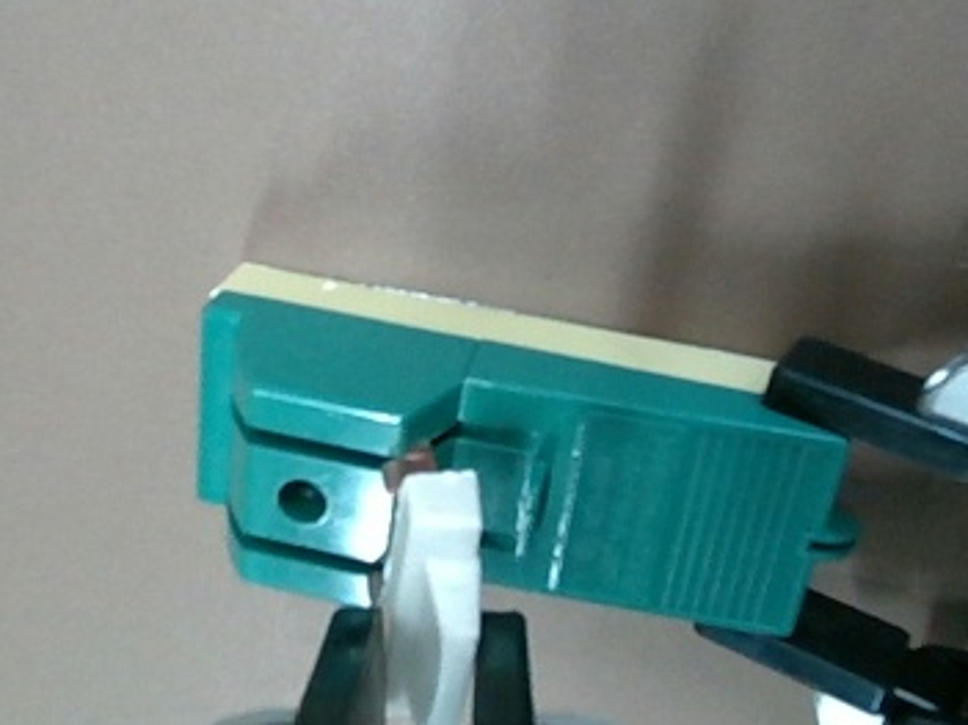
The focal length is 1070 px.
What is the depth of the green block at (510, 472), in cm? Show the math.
Actual size: about 11.8 cm
Edges: (203, 417), (854, 535)
Apparent size = sqrt((854 - 203)^2 + (535 - 417)^2) = 662 px
Depth = focal length * actual size / apparent size = 1070 * 11.8 / 662 = 19.1 cm
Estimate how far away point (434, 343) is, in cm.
19.0
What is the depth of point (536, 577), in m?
0.19
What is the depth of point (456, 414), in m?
0.18
